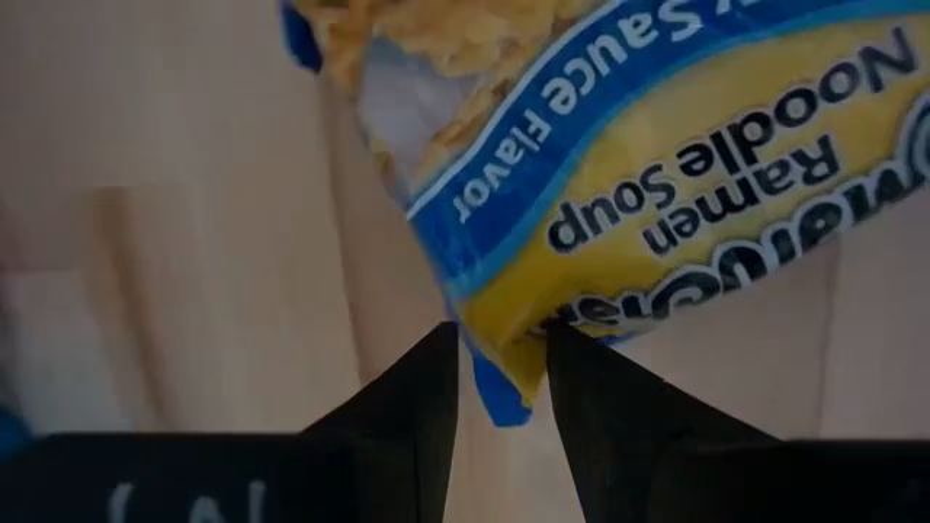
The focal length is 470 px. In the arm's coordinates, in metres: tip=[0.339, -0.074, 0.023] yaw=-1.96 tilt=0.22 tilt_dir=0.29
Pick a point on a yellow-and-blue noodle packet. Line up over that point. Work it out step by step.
Yellow-and-blue noodle packet: pixel (699, 132)
Spot straight below the gripper: (511, 347)
Error right in the image ≈ 0.034 m
Error up in the image ≈ 0.046 m
Image right, in the arm's axes = (cos(yaw), sin(yaw)) = (cos(-1.96), sin(-1.96)) = (-0.379, -0.925)
Image up, in the arm's axes = (-sin(yaw), cos(yaw)) = (0.925, -0.379)
Move = error right × image right + error up × image up = 0.034 × (-0.379, -0.925) + 0.046 × (0.925, -0.379) = (0.030, -0.049) m
New position = tip + move = (0.339, -0.074) + (0.030, -0.049) = (0.369, -0.123) m
Distance to move = √(0.030² + (-0.049)²) = 0.057 m
Lined up before moving (within 0.02 m)? 0.057 ≥ 0.02, so no
